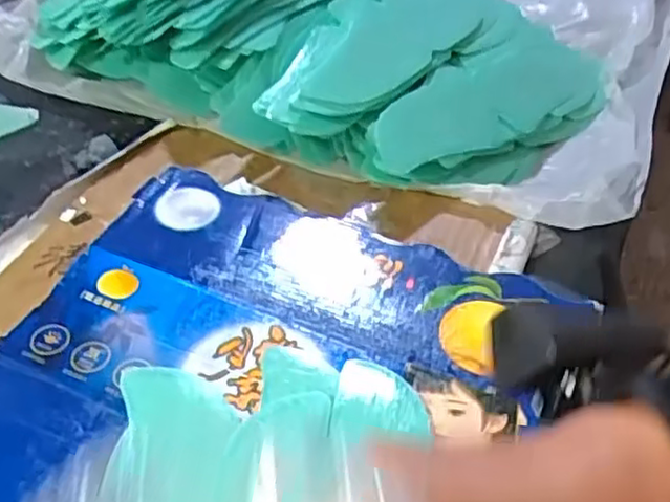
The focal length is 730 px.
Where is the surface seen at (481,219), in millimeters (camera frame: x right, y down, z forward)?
(100, -21, 499)

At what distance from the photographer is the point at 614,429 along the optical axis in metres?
0.230

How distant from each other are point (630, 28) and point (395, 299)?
41.0 cm

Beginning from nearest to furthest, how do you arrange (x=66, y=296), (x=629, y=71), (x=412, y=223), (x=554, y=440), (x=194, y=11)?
1. (x=554, y=440)
2. (x=66, y=296)
3. (x=412, y=223)
4. (x=194, y=11)
5. (x=629, y=71)

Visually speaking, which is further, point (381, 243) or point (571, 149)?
point (571, 149)

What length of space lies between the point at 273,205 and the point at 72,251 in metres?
0.133

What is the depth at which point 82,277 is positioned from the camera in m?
0.450

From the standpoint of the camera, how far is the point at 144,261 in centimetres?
45.9

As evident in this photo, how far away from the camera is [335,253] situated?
46.4cm

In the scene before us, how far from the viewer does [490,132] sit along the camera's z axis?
0.544 metres

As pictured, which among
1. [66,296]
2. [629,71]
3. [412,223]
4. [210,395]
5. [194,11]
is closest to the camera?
[210,395]

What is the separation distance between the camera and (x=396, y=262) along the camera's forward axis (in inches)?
18.11

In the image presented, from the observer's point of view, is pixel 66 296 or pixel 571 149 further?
pixel 571 149

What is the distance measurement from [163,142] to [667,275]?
1201 millimetres

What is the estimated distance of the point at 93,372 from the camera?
0.401 metres

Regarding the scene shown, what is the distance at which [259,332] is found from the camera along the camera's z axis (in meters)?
0.419

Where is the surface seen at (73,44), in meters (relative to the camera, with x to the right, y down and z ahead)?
(-0.215, -0.170, 0.616)

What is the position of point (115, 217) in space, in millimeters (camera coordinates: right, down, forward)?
(-146, -22, 493)

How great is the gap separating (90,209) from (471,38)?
324 mm

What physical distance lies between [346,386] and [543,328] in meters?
0.152

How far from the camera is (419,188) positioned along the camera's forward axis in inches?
20.38

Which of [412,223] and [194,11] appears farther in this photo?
[194,11]

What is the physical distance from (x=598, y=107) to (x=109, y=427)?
462 millimetres
